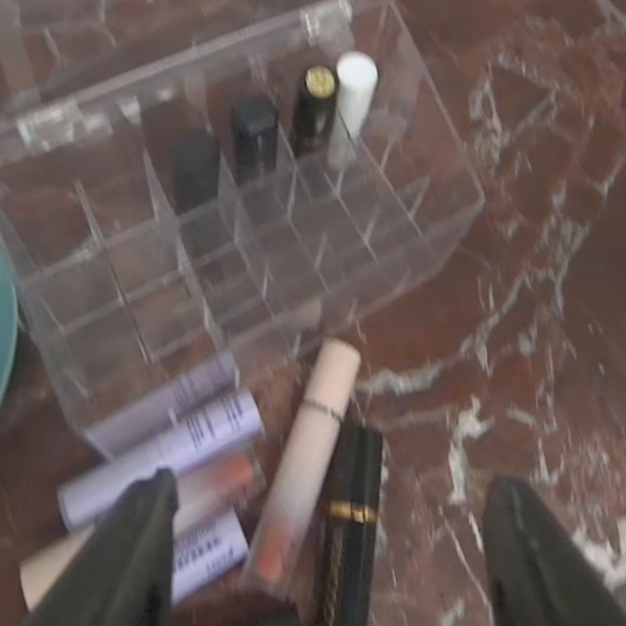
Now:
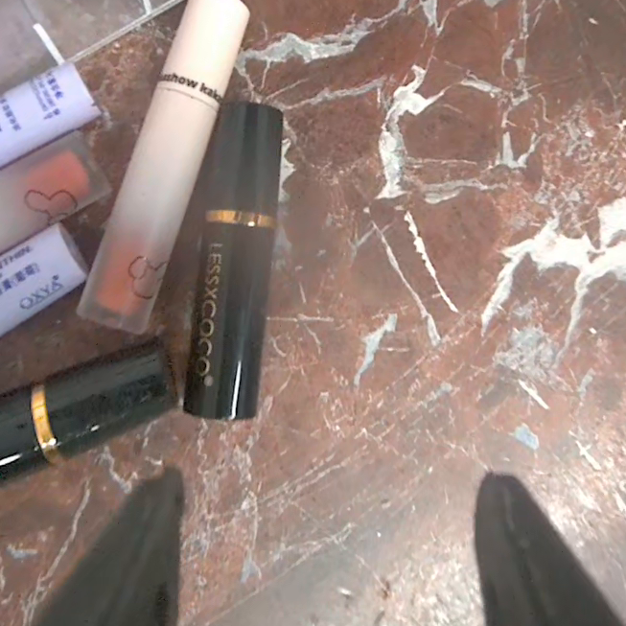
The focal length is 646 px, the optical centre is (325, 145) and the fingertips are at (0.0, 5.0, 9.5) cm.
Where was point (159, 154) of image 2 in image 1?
[300, 461]
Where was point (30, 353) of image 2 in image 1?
[208, 607]
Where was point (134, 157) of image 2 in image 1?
[283, 461]
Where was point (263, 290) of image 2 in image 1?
[368, 572]
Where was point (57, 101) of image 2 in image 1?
[238, 417]
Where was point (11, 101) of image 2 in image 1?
[209, 415]
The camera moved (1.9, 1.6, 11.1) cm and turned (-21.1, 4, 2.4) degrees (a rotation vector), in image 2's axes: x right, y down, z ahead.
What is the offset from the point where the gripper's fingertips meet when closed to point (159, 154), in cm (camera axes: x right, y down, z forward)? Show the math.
In image 1: (300, 461)
Lens distortion: small
Corrected for the turn = (300, 461) rotated by (21.1, -4, -2.4) degrees = (266, 203)
Shift in x = 266 - 159 = 107 px
Pixels from centre = 266 - 325 = -59 px
Depth = (focal length * move right - pixels from centre * move ahead) / shift = (646 * 1.9 - (-59) * 11.1) / 107 = (1227.4 - (-654.9)) / 107 = 1882.3 / 107 = 17.6 cm
Right of the camera = (x - centre x) * depth / focal length = (159 - 325) * 17.6 / 646 = -4.5 cm
Down from the camera = (y - centre y) * depth / focal length = (154 - 145) * 17.6 / 646 = 0.2 cm
Offset = (right, down, depth) - fingertips = (-4.5, 0.2, 17.6) - (0.0, 5.0, 9.5) = (-4.5, -4.8, 8.1) cm
Is that point where the fingertips would close? no
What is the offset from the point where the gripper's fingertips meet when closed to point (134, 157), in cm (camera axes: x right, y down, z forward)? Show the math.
In image 1: (283, 461)
Lens distortion: small
Corrected for the turn = (283, 461) rotated by (21.1, -4, -2.4) degrees = (251, 204)
Shift in x = 251 - 134 = 117 px
Pixels from centre = 251 - 325 = -74 px
Depth = (focal length * move right - pixels from centre * move ahead) / shift = (646 * 1.9 - (-74) * 11.1) / 117 = (1227.4 - (-821.4)) / 117 = 2048.8 / 117 = 17.5 cm
Right of the camera = (x - centre x) * depth / focal length = (134 - 325) * 17.5 / 646 = -5.2 cm
Down from the camera = (y - centre y) * depth / focal length = (157 - 145) * 17.5 / 646 = 0.3 cm
Offset = (right, down, depth) - fingertips = (-5.2, 0.3, 17.5) - (0.0, 5.0, 9.5) = (-5.2, -4.7, 8.0) cm
Is that point where the fingertips would close? no
